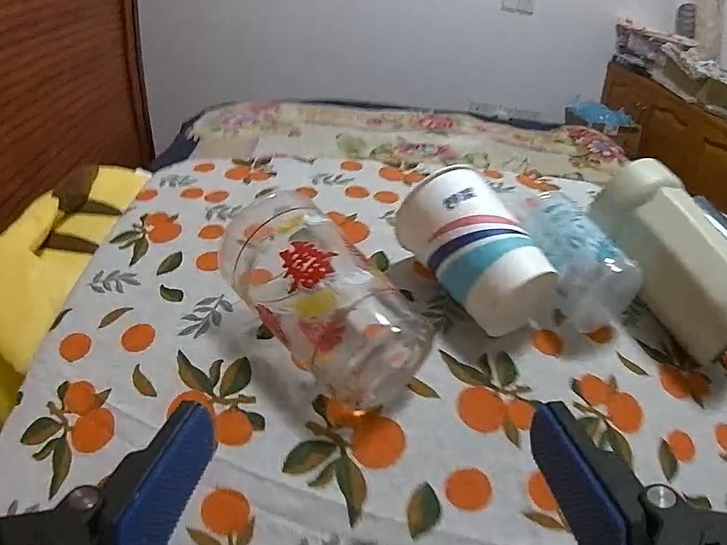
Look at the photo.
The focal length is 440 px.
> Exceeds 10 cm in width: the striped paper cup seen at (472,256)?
no
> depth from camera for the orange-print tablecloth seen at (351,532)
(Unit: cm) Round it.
15 cm
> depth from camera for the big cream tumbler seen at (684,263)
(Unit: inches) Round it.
9 in
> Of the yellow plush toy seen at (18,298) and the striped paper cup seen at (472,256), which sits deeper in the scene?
the yellow plush toy
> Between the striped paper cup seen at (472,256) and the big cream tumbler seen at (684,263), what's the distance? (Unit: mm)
140 mm
